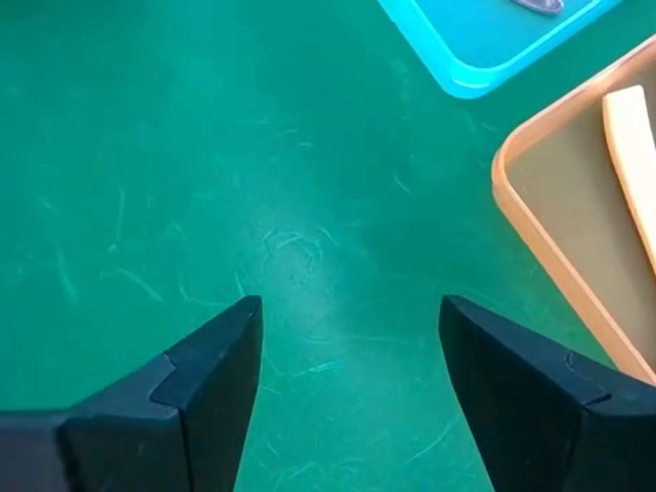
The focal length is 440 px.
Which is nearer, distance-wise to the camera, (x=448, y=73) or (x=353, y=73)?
(x=448, y=73)

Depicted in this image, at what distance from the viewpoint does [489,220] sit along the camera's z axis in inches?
10.27

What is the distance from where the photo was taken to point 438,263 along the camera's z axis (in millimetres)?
265

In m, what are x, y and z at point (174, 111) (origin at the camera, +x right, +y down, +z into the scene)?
(-0.101, -0.089, 0.291)

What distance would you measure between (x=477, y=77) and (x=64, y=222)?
0.902ft

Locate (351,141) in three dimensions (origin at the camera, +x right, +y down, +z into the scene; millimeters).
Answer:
(15, -64, 273)

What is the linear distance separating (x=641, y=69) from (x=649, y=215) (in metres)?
0.080

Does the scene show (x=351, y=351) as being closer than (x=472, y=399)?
No

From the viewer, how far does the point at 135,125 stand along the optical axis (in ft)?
0.969

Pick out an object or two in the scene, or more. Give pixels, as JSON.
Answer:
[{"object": "amber bin", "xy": [528, 205]}]

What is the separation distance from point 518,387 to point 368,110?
223 millimetres

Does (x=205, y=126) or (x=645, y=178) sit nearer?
(x=645, y=178)

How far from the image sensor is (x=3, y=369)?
308 millimetres

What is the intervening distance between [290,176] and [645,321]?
21.5cm

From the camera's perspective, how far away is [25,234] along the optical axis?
12.09 inches

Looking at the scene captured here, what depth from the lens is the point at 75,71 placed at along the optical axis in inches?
11.96

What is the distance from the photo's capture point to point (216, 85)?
287mm

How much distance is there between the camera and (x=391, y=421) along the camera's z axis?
264 mm
